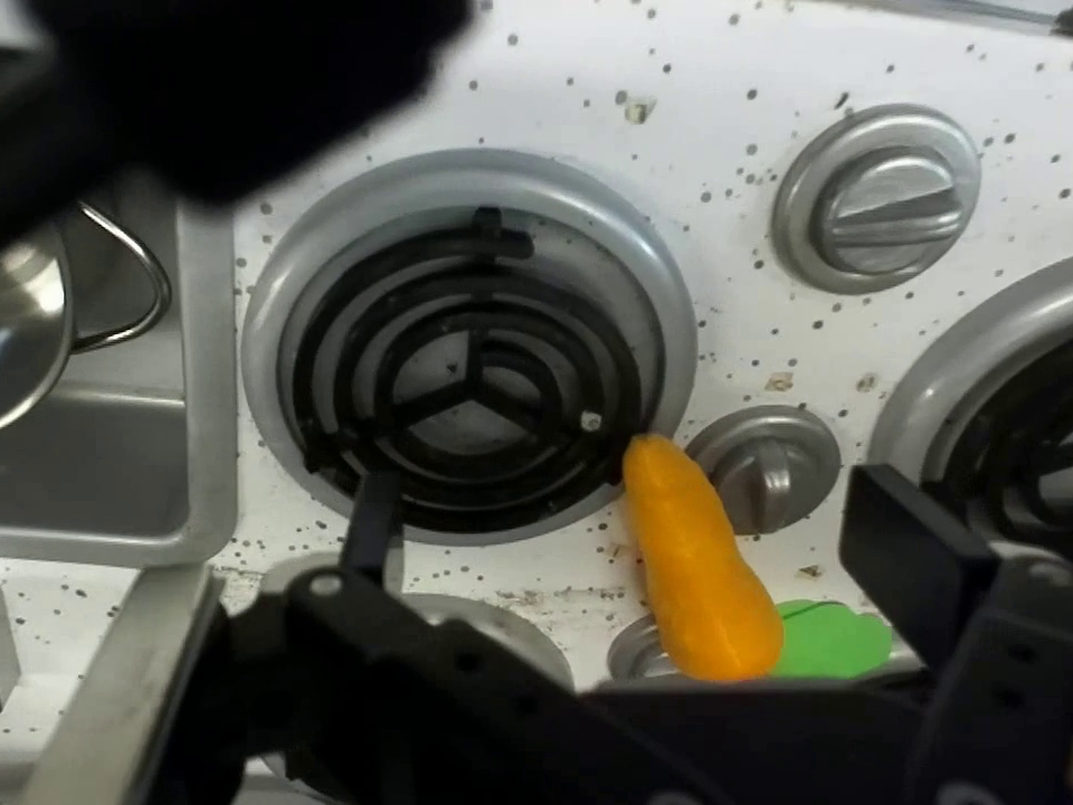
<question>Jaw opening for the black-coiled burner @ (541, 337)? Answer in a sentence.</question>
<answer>The black-coiled burner @ (541, 337) has a width of 9.8 centimetres.</answer>
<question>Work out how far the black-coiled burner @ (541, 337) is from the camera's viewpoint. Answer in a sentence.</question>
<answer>The depth of the black-coiled burner @ (541, 337) is 22.5 centimetres.</answer>
